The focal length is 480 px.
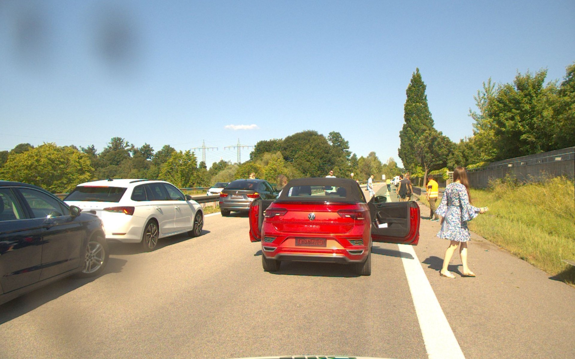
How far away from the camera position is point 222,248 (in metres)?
10.7

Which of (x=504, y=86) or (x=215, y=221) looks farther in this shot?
(x=504, y=86)

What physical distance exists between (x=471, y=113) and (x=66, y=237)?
40.7 meters

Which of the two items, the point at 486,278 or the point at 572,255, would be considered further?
the point at 572,255

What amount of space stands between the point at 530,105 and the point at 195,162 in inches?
2192

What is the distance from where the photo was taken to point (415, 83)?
6363 cm

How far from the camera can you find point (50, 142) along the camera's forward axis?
45.7 metres

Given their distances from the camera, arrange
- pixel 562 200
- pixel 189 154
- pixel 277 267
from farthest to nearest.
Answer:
pixel 189 154 > pixel 562 200 > pixel 277 267

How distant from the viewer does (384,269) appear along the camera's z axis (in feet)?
26.7

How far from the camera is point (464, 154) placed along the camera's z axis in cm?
4995

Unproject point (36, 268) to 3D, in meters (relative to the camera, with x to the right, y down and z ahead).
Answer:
(-3.05, 1.04, 5.76)

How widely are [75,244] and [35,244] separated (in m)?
0.99

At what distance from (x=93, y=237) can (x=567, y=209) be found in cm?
1498

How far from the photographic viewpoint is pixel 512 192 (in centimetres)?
2322

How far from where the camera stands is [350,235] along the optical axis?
7212 mm

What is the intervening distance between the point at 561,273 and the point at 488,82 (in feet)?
121

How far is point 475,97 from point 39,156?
39.8 meters

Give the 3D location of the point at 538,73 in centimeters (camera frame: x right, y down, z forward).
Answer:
(1430, -572, 2804)

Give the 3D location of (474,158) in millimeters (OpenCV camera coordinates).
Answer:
(16678, -1577, 44244)

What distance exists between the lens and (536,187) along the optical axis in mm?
21925

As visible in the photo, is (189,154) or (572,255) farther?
(189,154)

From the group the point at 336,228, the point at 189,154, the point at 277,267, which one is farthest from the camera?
the point at 189,154

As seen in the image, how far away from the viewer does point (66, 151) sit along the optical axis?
46.2 metres
